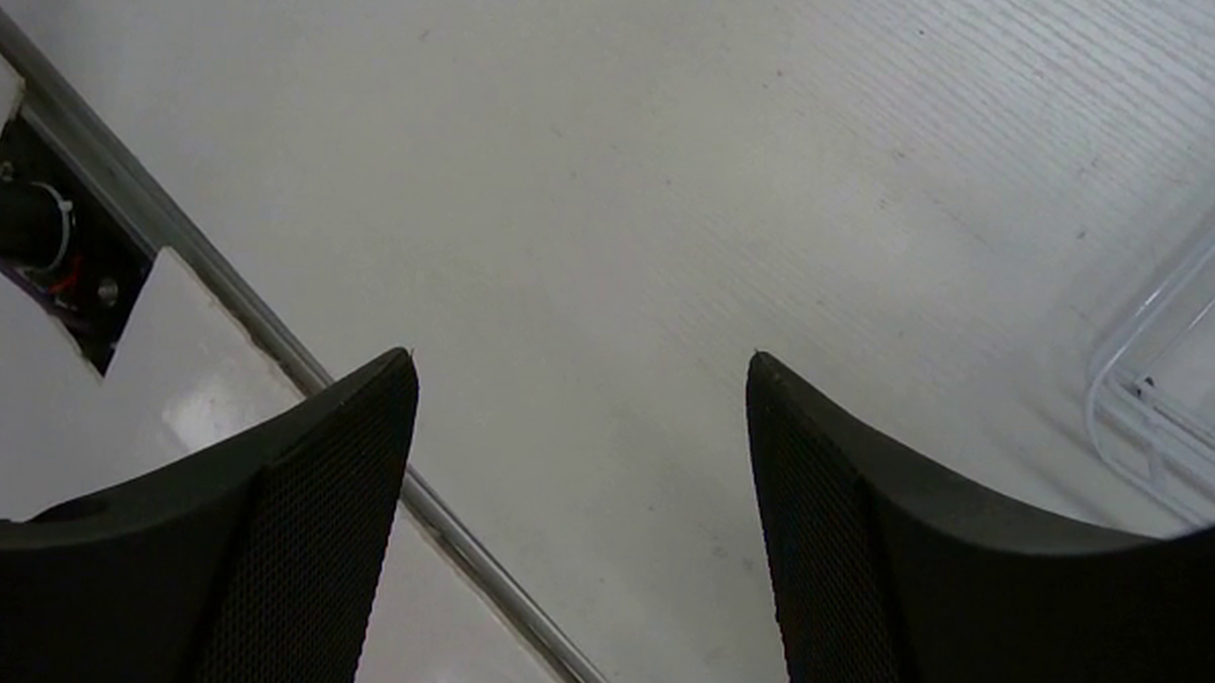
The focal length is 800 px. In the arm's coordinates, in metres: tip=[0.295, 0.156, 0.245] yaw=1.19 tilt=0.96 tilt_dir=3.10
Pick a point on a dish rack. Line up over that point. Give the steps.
Dish rack: at (1173, 395)
Where the gripper would land: (820, 315)
Gap right in the picture ≈ 0.136 m
Gap up in the picture ≈ -0.027 m
Picture right, in the arm's axes = (cos(yaw), sin(yaw)) = (cos(1.19), sin(1.19)) = (0.372, 0.928)
Picture up, in the arm's axes = (-sin(yaw), cos(yaw)) = (-0.928, 0.372)
Move = gap right · picture right + gap up · picture up = 0.136 · (0.372, 0.928) + (-0.027) · (-0.928, 0.372) = (0.076, 0.116) m
Target = tip + move = (0.295, 0.156) + (0.076, 0.116) = (0.371, 0.272) m
Length of the move = √(0.076² + 0.116²) = 0.139 m
Lined up before moving (within 0.02 m)? 0.139 ≥ 0.02, so no
